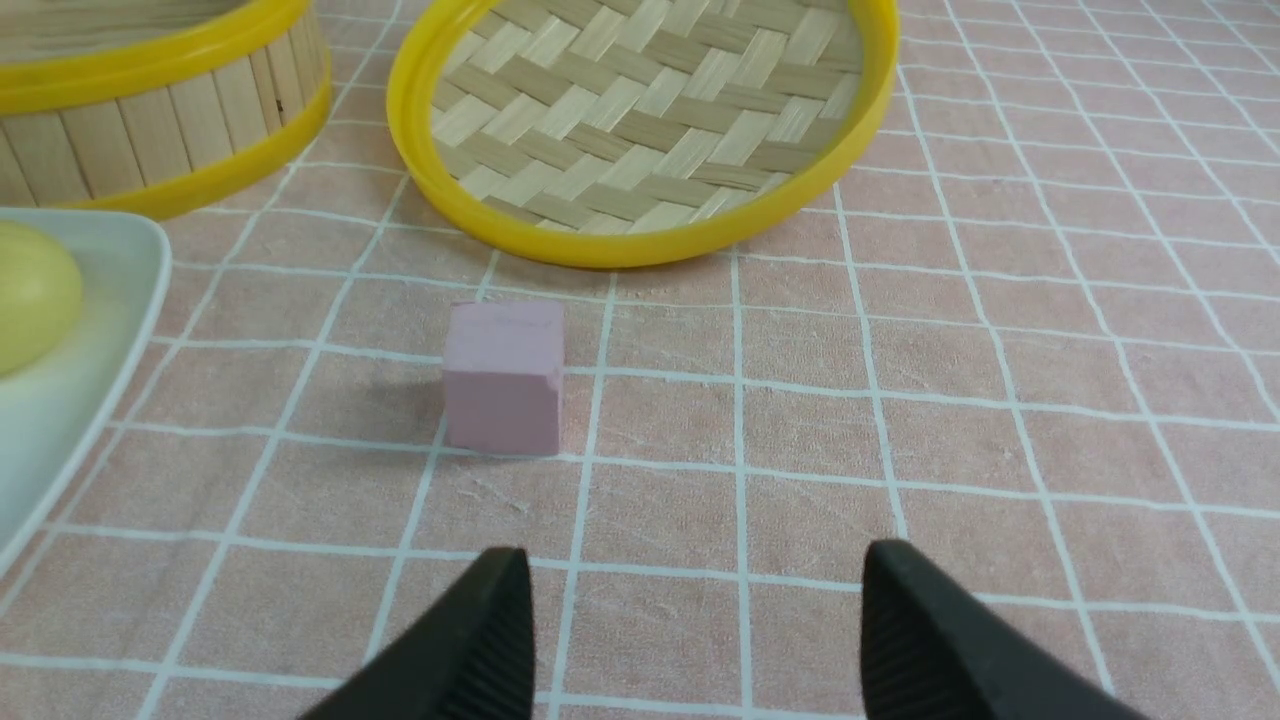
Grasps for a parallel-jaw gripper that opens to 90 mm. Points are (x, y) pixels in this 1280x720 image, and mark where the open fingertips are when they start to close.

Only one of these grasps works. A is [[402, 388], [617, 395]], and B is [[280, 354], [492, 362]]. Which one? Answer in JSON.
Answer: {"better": "A", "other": "finger_hits_object"}

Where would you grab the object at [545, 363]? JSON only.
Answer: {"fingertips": [[421, 394], [597, 398]]}

